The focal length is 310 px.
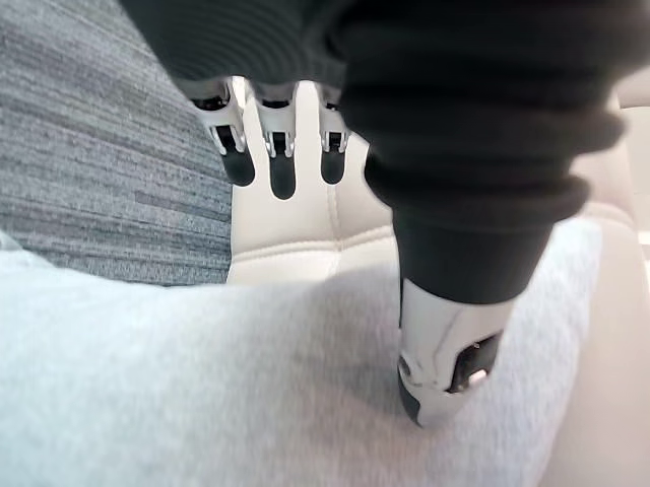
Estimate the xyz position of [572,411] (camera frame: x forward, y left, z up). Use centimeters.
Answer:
(15.3, -11.8, -7.9)

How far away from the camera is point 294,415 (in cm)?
10.6

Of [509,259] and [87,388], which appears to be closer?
[509,259]

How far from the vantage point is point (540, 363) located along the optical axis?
0.109 metres

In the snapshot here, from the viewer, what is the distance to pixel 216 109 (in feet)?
0.417

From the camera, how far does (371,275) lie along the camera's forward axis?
13.7 cm

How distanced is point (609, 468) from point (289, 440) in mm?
155

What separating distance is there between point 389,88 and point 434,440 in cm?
10.4

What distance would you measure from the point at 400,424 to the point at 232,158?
0.133 metres

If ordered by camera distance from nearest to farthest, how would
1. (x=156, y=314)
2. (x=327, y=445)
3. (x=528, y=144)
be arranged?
(x=528, y=144) < (x=327, y=445) < (x=156, y=314)

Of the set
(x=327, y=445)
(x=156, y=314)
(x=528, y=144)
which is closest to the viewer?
(x=528, y=144)

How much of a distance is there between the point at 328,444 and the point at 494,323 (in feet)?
0.214

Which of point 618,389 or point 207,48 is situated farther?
point 618,389

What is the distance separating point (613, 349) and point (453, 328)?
0.155 meters

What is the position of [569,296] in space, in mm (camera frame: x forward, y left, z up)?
(121, -92, -17)

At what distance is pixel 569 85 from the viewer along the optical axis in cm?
4.3

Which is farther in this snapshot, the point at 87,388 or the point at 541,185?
the point at 87,388

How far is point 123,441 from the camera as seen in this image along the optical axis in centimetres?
9.7

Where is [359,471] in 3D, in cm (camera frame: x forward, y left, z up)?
(9.5, -0.8, -6.7)

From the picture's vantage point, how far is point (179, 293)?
142mm

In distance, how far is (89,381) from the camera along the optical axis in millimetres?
107

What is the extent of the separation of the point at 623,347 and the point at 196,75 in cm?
22.8

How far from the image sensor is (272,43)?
59mm
